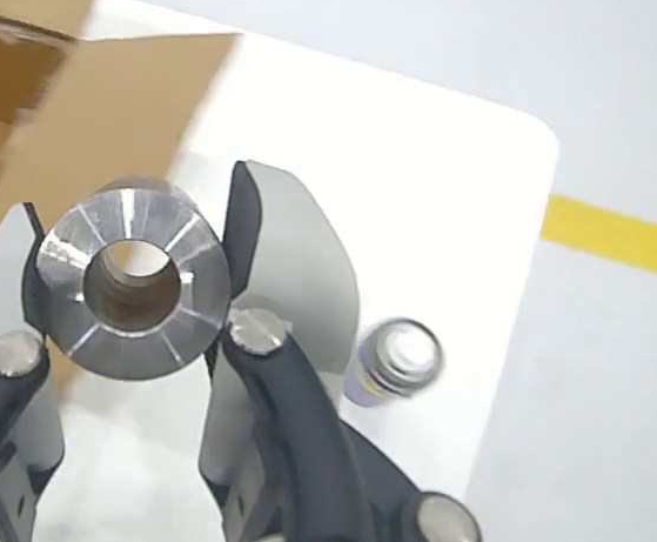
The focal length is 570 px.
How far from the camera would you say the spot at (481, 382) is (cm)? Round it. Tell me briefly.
Estimated at 45 cm.
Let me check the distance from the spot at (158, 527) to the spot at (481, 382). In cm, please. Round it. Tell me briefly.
I get 24 cm.
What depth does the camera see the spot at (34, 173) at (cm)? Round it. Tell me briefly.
29 cm or so.
